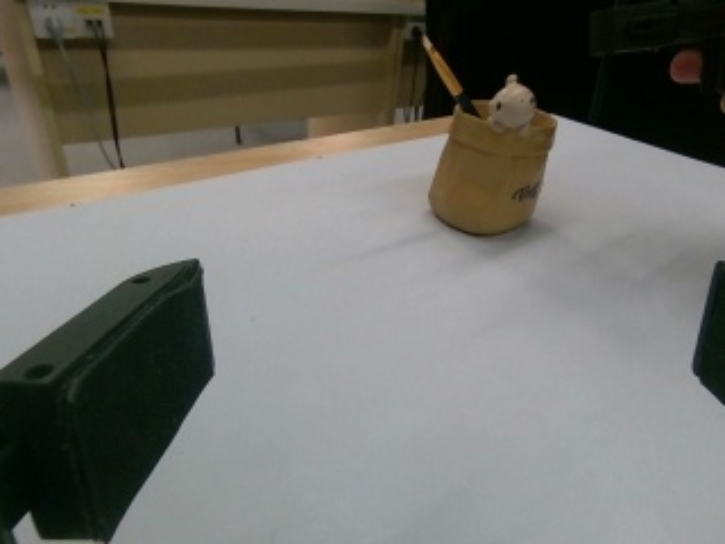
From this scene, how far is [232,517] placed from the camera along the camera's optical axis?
0.164m

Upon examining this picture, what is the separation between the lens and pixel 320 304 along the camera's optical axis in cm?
26.6

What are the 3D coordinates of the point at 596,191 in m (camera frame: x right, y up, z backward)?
(0.217, 0.074, -0.437)

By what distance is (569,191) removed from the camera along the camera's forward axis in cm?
43.2

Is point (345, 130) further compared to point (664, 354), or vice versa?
point (345, 130)

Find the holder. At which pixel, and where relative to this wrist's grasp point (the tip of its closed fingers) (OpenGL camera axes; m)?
(492, 171), offset (0.068, 0.069, -0.210)

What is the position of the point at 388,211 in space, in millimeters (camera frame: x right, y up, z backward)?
(20, 45, -369)

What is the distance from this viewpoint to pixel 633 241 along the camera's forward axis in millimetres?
357

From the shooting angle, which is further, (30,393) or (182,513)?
(182,513)

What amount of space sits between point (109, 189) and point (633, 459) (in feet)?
1.358

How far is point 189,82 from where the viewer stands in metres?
1.520

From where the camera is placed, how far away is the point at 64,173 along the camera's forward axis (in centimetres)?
146.2

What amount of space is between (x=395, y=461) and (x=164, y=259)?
18.4 cm

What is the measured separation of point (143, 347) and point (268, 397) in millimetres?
141

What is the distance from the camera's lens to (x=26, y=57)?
1.300 metres

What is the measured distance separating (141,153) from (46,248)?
7.283 feet

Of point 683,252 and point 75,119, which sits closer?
point 683,252

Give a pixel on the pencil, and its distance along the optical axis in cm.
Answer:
(442, 71), 30.8 cm

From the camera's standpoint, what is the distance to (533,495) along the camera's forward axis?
0.176 metres
